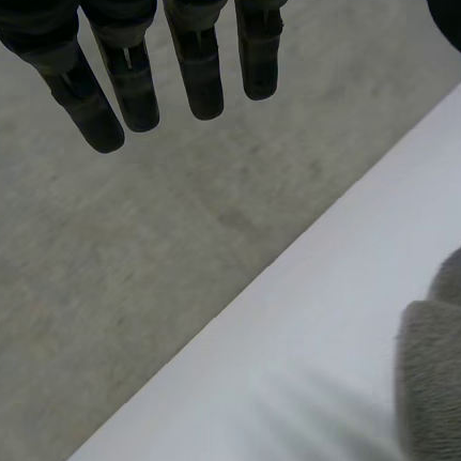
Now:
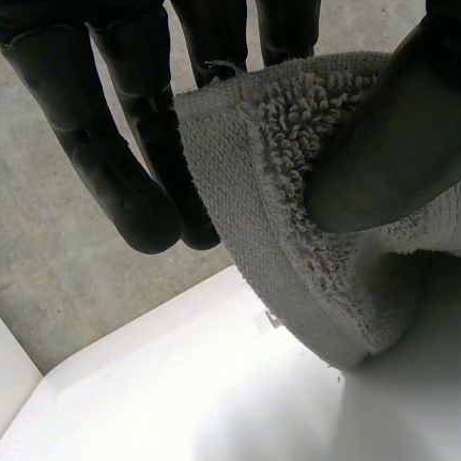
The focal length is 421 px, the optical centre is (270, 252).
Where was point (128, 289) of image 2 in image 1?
[45, 438]
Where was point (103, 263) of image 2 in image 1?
[10, 422]
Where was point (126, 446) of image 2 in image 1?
out of view
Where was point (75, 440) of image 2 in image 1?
out of view
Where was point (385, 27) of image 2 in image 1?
[245, 118]
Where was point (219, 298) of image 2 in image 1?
[143, 435]
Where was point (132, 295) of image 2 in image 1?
[51, 443]
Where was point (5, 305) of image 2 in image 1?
out of view
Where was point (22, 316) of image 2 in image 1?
out of view
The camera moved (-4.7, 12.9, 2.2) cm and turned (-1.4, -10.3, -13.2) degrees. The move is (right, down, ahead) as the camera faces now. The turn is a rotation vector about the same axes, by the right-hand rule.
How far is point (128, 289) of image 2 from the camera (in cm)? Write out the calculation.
Same point in image 1: (45, 438)
Lens distortion: small
Corrected for the turn = (45, 438) rotated by (1.4, 10.3, 13.2) degrees = (104, 369)
Parallax in y = 369 - 289 = 80 px
Pixels from centre = 369 - 252 = 117 px
Depth = (focal length · move down - pixels from centre · move ahead) / parallax = (421 · 12.9 - 117 · 2.2) / 80 = (5430.9 - 257.4) / 80 = 5173.5 / 80 = 64.7 cm
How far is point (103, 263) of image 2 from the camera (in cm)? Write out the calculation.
Same point in image 1: (10, 422)
Lens distortion: small
Corrected for the turn = (10, 422) rotated by (1.4, 10.3, 13.2) degrees = (79, 346)
Parallax in y = 346 - 263 = 83 px
Pixels from centre = 346 - 252 = 94 px
Depth = (focal length · move down - pixels from centre · move ahead) / parallax = (421 · 12.9 - 94 · 2.2) / 83 = (5430.9 - 206.8) / 83 = 5224.1 / 83 = 62.9 cm
